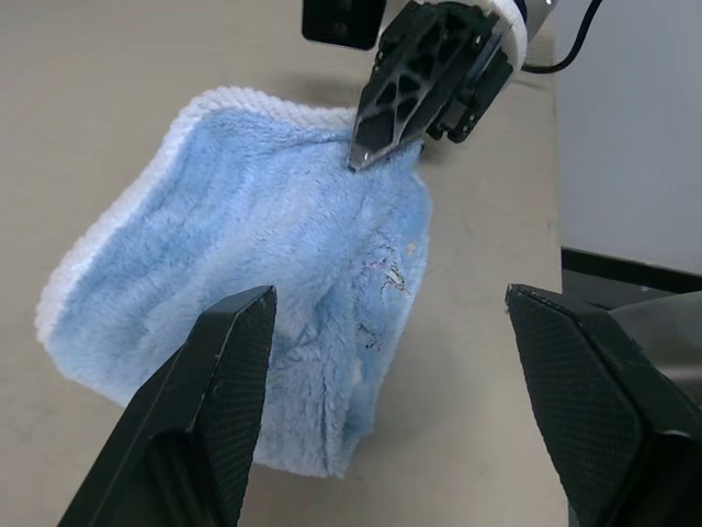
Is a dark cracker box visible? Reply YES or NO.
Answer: NO
Could you estimate how far the towel at (247, 209) is from the camera, in cm? No need to be exact. Reply in plain English.
Answer: I'd estimate 19 centimeters.
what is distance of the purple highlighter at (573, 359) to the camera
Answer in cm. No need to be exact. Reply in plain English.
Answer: I don't see the purple highlighter anywhere in the frame.
The spot at pixel (615, 381) vs the spot at pixel (509, 141): is the first one nearer the camera? Reply YES or NO.
Answer: YES
What depth does the camera see the spot at pixel (436, 503) at, in cm? No need to be exact. Reply in plain English.
Answer: Looks like 14 centimeters.
